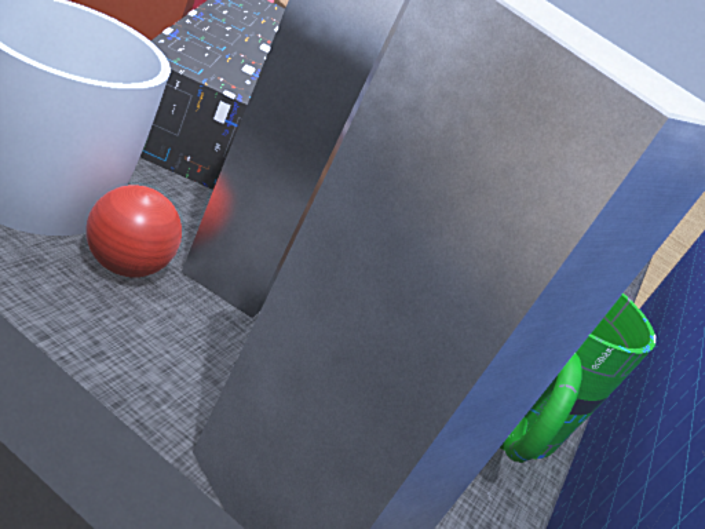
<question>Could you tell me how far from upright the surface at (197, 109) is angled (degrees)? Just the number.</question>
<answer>0</answer>
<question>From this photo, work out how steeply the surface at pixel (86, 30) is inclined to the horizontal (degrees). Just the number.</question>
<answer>90</answer>
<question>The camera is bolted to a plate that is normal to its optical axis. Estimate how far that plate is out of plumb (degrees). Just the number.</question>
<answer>29</answer>
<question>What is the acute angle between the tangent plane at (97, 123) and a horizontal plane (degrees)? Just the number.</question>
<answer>89</answer>
